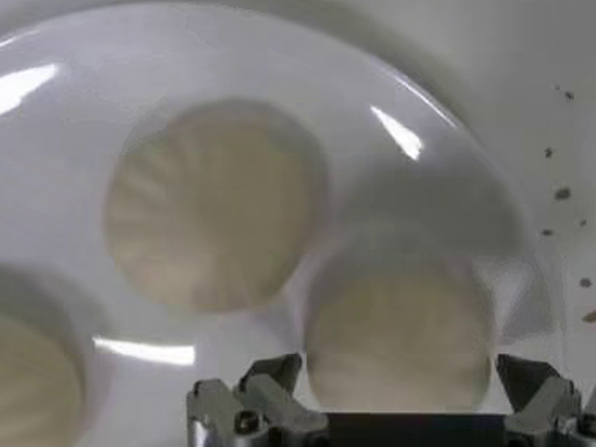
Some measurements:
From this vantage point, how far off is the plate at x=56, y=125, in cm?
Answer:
Depth: 22.6 cm.
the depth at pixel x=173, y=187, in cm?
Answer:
Estimated at 22.6 cm.
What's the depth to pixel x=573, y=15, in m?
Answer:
Its depth is about 0.242 m.
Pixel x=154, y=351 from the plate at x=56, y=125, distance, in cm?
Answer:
Around 10.2 cm, point to point.
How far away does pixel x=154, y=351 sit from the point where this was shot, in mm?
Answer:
238 mm or so.
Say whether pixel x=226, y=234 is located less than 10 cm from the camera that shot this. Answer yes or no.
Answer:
No.
